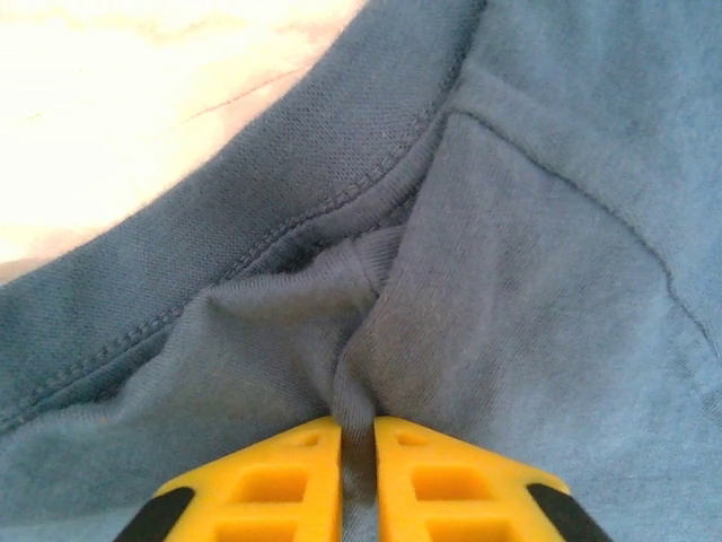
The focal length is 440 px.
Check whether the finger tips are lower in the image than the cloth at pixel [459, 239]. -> Yes.
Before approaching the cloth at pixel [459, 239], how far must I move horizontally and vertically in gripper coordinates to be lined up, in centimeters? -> You'd move 1.9 centimeters right and 4.2 centimeters up.
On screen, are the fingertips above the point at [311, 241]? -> No.
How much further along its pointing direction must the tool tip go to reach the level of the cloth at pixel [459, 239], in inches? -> The cloth at pixel [459, 239] is 0.3 inches ahead.
